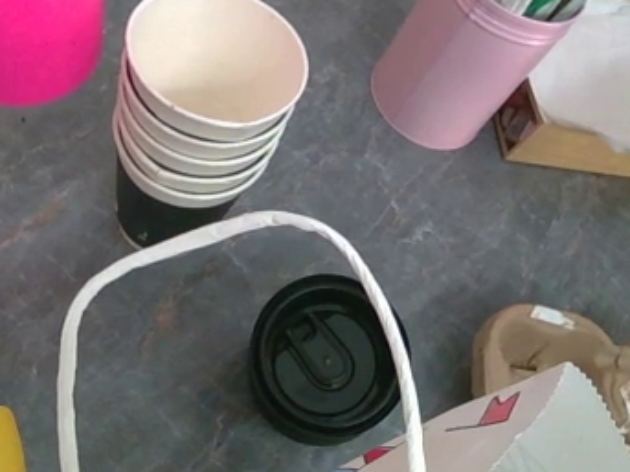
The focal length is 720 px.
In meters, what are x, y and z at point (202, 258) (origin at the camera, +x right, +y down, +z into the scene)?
(-0.074, 0.014, 0.487)

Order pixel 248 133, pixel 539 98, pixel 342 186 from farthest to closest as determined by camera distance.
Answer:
pixel 539 98
pixel 342 186
pixel 248 133

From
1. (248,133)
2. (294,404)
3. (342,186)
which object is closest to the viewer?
(248,133)

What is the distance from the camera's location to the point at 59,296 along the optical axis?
445 millimetres

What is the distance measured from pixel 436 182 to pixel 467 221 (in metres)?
0.040

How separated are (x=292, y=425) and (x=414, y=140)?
0.284 meters

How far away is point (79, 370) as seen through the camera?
0.431 metres

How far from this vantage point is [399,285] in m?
0.528

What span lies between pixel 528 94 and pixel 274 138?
297 mm

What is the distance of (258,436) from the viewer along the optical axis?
0.449m

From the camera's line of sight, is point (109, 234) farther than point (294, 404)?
Yes

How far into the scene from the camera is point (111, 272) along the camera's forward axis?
185 mm

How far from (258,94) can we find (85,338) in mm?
185

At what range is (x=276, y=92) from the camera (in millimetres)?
360

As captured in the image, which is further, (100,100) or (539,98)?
(539,98)

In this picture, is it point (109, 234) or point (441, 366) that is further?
point (441, 366)

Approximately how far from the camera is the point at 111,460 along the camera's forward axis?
16.38 inches

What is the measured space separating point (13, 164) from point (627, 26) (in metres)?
0.593

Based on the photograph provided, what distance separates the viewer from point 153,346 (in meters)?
0.451

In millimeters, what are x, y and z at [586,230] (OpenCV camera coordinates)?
(233, -5, 613)

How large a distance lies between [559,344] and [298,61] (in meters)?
0.274

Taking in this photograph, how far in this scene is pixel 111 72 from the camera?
20.75 inches

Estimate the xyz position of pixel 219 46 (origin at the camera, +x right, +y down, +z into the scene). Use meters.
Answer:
(-0.050, -0.099, 0.373)
